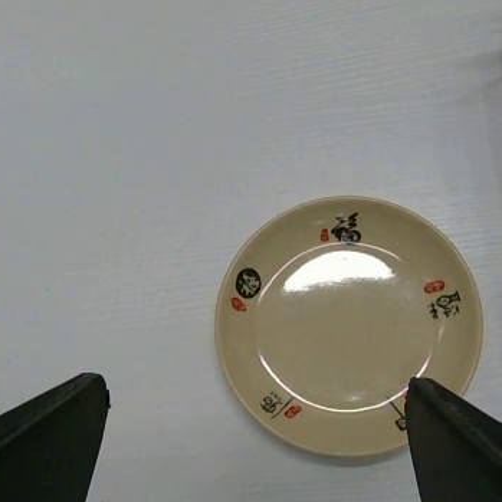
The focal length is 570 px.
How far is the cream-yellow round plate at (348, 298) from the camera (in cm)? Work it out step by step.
Physical size ≈ 15.1 cm
Edge pixels: (249, 409), (445, 237)
Size in the image = √((445 − 249)² + (409 − 237)²) = 261 px
Distance = focal length × physical size / size in the image = 570 × 15.1 / 261 = 33.0 cm
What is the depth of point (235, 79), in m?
0.374
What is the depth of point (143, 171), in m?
0.371
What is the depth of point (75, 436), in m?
0.130
